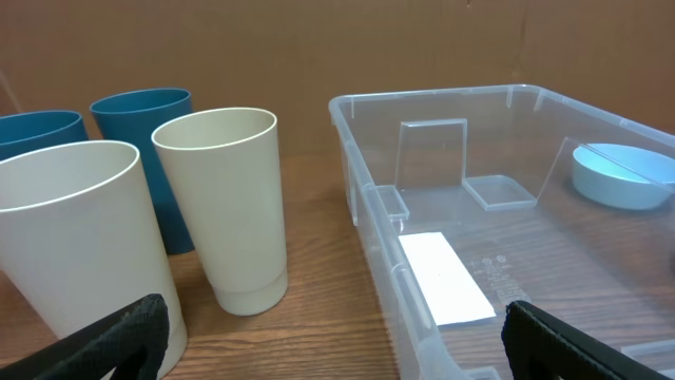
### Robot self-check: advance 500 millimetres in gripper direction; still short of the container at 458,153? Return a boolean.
False

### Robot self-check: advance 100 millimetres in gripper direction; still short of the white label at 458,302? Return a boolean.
True

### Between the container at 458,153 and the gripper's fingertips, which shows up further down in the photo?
The gripper's fingertips

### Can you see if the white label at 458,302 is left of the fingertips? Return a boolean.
False

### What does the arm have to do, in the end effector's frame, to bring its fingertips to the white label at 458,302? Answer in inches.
4.2 inches to the right / 5.9 inches down / 6.2 inches forward

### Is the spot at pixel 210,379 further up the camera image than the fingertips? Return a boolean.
False

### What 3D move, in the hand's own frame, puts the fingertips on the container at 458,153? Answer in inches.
6.3 inches to the right / 3.4 inches down / 14.5 inches forward

